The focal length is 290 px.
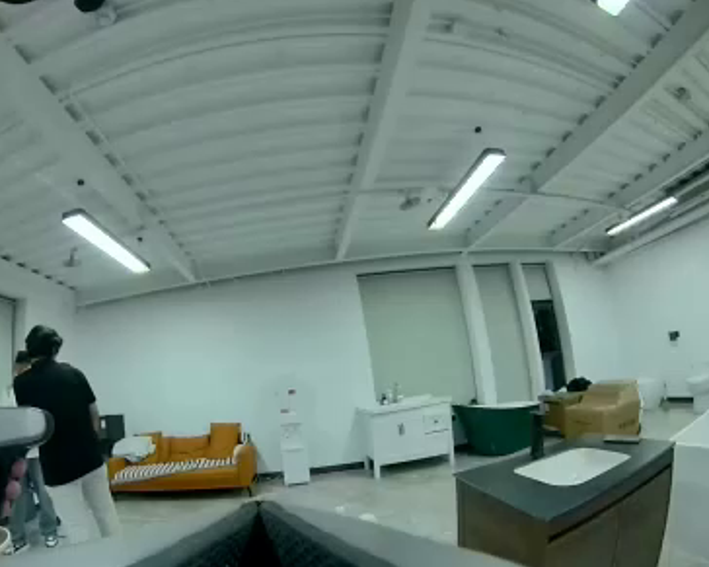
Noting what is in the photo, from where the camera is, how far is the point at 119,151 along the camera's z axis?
1634 millimetres

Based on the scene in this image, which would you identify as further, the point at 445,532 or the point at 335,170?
the point at 335,170

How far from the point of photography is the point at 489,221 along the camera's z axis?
3.956 m

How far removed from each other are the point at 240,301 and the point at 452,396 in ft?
10.600

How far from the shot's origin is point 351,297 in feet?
13.319

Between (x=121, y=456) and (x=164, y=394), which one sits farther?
(x=164, y=394)

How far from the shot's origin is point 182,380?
10.331 ft

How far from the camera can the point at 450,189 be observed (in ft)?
9.839

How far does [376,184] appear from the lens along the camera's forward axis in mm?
2967

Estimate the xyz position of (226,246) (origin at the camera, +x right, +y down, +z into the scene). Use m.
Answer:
(-1.479, -0.492, 3.330)

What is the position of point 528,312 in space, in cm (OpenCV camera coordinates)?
(273.8, 34.3, 458.3)

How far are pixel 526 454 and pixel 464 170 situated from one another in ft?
8.567

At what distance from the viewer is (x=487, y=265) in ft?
16.032

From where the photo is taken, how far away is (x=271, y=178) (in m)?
2.507

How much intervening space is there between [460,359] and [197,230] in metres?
3.835

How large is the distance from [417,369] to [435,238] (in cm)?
183.1

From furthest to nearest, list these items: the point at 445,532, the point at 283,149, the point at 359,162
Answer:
the point at 359,162
the point at 283,149
the point at 445,532

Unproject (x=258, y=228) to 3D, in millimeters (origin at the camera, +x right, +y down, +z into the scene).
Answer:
(-1032, -634, 3191)

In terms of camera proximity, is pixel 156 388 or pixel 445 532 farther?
pixel 156 388

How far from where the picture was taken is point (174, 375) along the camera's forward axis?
123.99 inches

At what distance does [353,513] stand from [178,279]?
3443 millimetres

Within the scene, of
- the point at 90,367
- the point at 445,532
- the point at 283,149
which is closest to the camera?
the point at 445,532

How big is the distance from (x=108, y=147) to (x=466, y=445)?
496.5cm
